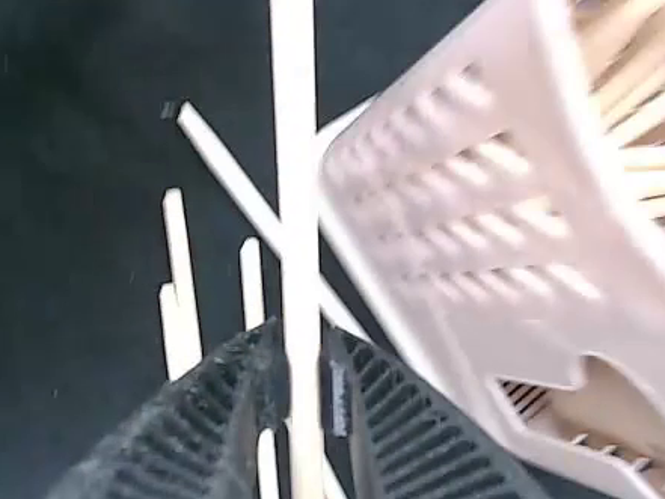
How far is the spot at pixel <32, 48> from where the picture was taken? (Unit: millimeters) 237
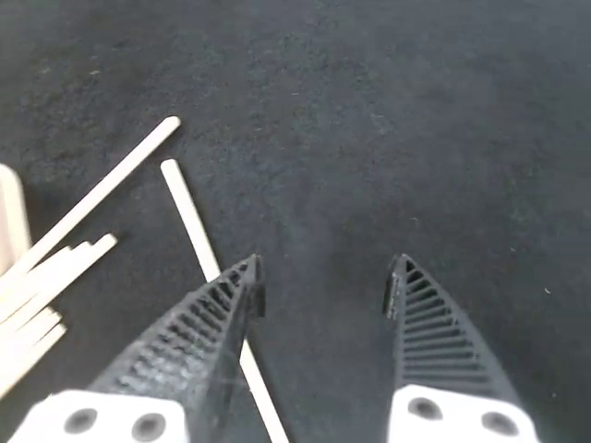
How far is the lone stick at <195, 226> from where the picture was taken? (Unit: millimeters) 190
